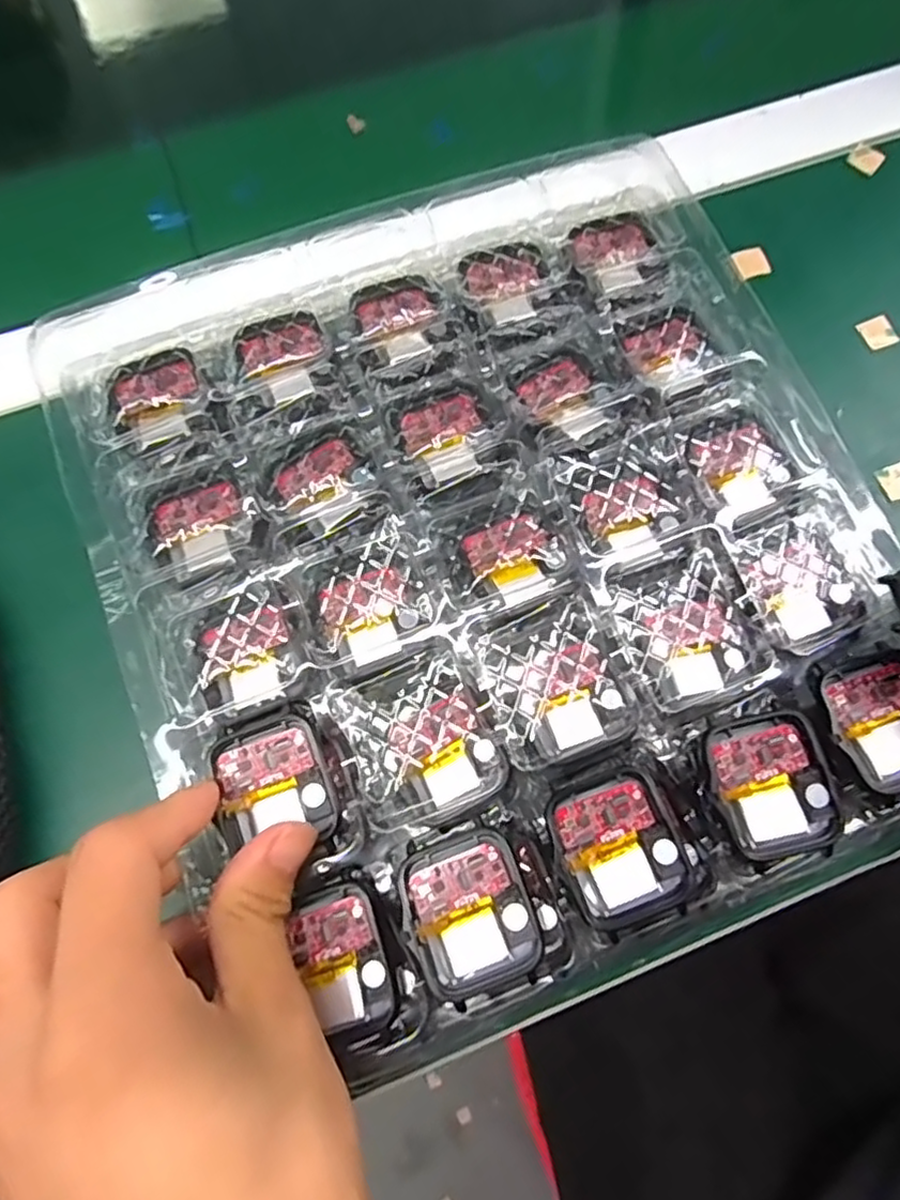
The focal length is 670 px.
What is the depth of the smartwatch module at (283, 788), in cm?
21.7
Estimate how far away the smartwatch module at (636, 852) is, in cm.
21.2
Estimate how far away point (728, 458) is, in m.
0.246
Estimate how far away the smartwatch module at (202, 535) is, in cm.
24.7
